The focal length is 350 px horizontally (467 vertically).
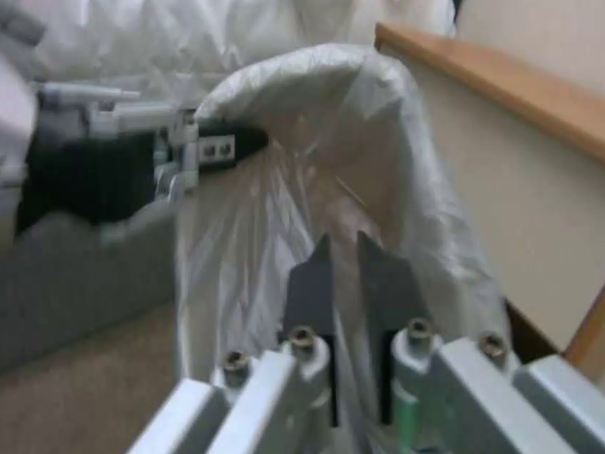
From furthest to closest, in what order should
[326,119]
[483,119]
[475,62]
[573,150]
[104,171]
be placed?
[475,62] > [483,119] > [573,150] > [326,119] > [104,171]

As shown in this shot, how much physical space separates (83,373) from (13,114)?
20.50 inches

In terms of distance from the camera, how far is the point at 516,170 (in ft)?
1.251

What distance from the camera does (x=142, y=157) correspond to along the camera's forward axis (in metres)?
0.156

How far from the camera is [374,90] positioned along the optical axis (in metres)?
0.180

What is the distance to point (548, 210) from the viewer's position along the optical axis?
0.359m

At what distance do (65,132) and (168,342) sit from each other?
1.738ft

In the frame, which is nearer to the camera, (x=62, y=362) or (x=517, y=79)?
(x=517, y=79)

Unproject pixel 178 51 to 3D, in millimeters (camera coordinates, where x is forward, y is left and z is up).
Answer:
(425, 150, 159)

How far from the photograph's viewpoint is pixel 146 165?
0.159 m

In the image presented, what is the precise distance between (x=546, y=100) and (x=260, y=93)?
14.75 inches

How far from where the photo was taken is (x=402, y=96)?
175 millimetres

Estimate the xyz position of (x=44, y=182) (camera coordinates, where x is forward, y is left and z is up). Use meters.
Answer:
(0.134, 0.096, 0.013)

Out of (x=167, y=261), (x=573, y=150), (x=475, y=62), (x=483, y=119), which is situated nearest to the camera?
(x=573, y=150)

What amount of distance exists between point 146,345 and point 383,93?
1.840 ft

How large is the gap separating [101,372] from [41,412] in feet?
0.256

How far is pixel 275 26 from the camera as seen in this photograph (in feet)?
1.460

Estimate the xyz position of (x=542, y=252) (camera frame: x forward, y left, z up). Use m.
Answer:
(0.370, -0.264, -0.021)

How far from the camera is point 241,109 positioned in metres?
0.194

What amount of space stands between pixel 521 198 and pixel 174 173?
0.375 meters

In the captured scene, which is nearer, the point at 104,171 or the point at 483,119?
the point at 104,171

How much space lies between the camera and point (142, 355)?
1.932ft
